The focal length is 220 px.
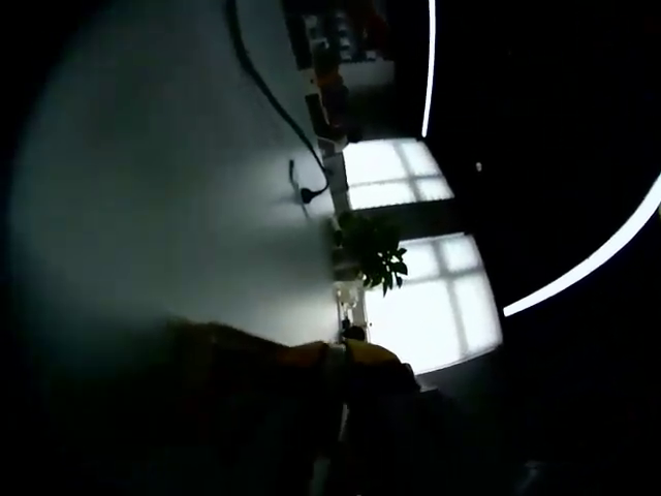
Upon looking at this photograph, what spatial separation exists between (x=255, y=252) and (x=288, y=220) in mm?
148

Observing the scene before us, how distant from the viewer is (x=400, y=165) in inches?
144.43

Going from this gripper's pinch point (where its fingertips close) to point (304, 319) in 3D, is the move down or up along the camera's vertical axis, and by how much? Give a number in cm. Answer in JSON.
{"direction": "down", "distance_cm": 7.7}

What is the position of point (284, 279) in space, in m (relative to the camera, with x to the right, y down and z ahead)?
(-0.073, 0.048, 0.289)

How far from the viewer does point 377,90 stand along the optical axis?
4.060 meters

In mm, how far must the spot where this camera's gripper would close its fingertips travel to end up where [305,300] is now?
267

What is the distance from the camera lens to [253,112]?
0.743ft

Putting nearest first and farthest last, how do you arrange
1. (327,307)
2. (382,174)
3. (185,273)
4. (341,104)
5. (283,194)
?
(185,273), (283,194), (327,307), (341,104), (382,174)

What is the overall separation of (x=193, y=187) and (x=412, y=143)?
463.3cm

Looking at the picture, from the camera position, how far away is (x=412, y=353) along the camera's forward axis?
7.622 ft

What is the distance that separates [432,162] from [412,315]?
2840 mm

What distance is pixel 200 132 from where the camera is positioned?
0.122 m

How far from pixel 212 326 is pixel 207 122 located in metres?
0.154

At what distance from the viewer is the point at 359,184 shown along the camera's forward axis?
3.573 meters

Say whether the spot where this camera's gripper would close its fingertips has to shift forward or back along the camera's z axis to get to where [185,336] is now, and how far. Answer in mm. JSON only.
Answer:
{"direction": "back", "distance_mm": 39}

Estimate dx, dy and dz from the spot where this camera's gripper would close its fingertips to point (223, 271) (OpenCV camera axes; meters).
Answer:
(-0.084, -0.030, 0.023)

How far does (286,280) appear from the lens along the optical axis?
30.0 cm

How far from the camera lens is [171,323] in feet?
0.269

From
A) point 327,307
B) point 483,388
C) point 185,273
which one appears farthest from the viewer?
point 483,388

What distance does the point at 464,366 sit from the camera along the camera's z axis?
82.84 inches

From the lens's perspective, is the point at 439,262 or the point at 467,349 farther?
the point at 439,262

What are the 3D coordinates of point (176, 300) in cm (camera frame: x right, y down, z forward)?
(-8.8, 3.0, 9.1)

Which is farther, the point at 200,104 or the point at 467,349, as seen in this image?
the point at 467,349

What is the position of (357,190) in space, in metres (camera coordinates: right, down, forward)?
(0.340, -0.904, 3.524)

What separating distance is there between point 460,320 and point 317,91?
3473 millimetres

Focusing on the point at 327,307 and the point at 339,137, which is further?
the point at 339,137

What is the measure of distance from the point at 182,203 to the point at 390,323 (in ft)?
8.959
